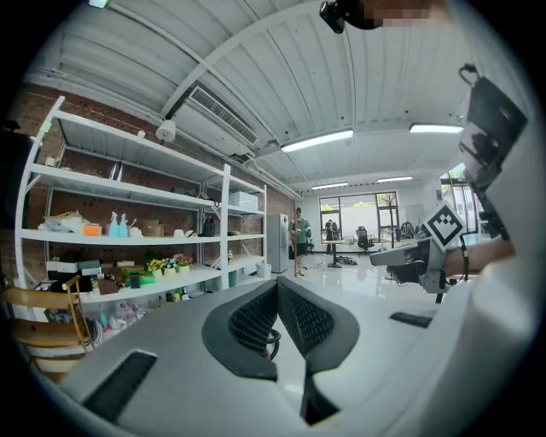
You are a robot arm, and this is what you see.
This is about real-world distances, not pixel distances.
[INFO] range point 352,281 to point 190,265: 301.7 cm
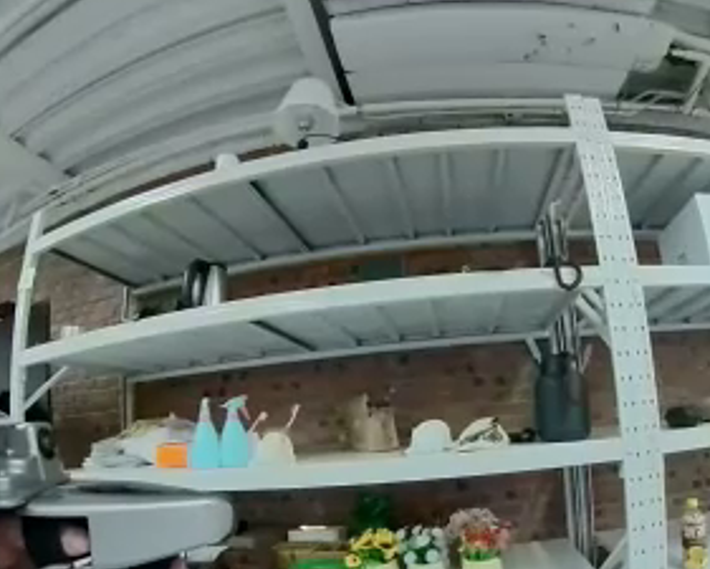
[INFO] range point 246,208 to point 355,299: 66.9 cm
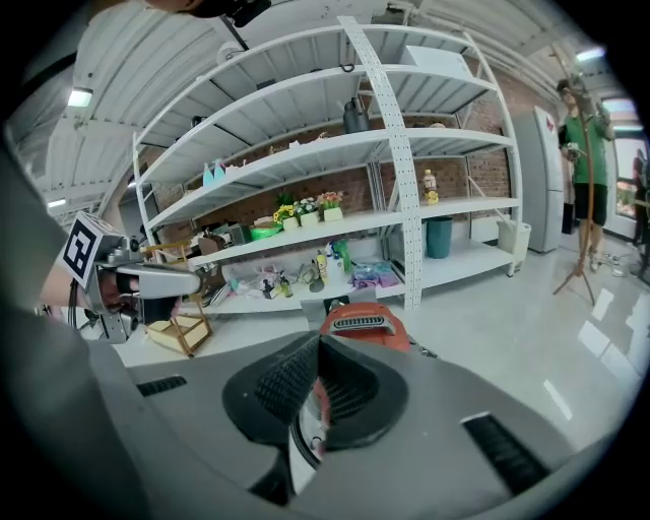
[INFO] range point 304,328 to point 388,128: 125.3 cm
